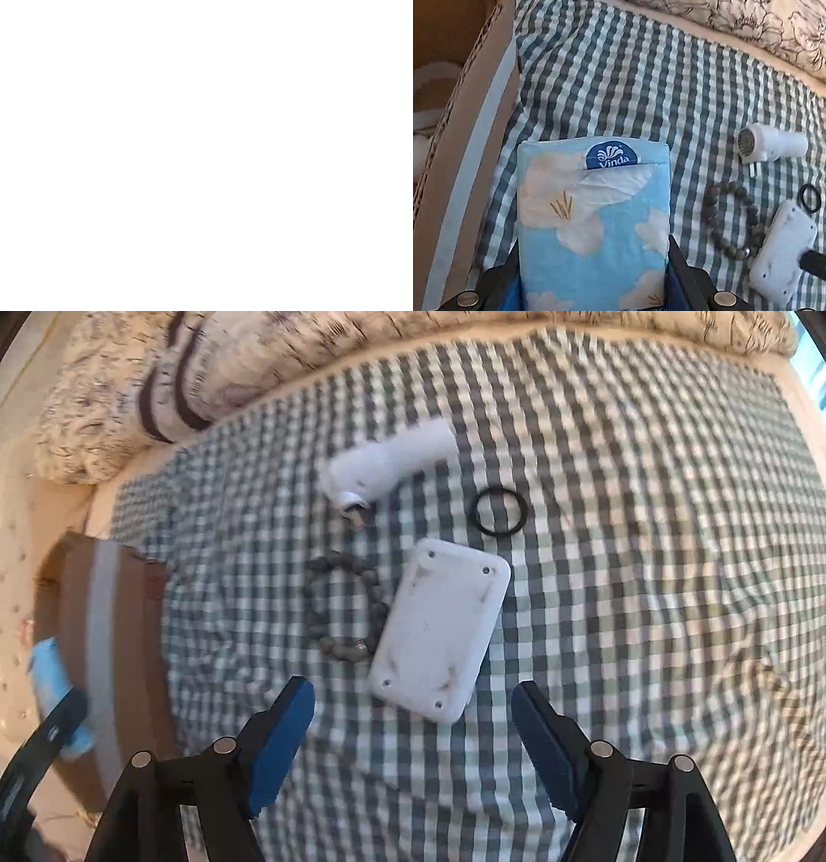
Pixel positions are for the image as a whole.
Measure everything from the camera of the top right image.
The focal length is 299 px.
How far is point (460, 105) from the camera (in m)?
0.152
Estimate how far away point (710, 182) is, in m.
0.294
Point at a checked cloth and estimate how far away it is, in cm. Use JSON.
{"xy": [645, 86], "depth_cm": 32.2}
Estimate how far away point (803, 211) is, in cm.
29.8
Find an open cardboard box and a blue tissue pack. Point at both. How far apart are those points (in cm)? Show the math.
Open cardboard box: pixel (452, 143), depth ≈ 15.2 cm
Blue tissue pack: pixel (592, 246), depth ≈ 9.6 cm
Difference in the image plane ≈ 8.9 cm
Depth difference = 15.2 - 9.6 = 5.6 cm
Straight-line distance = sqrt(difference in the image plane^2 + depth difference^2) = sqrt(8.9^2 + 5.6^2) = 10.5 cm
